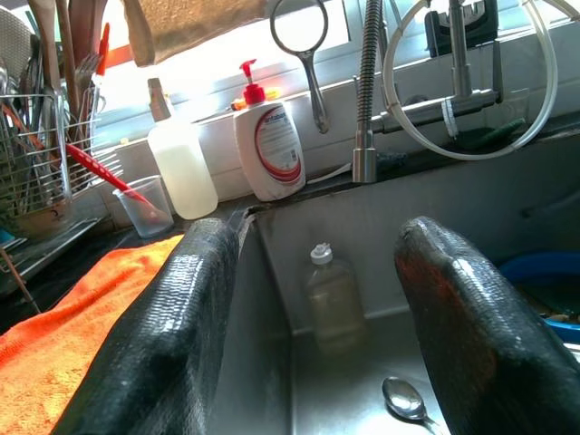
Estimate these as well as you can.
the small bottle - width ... 7 cm
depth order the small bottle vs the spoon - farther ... The small bottle
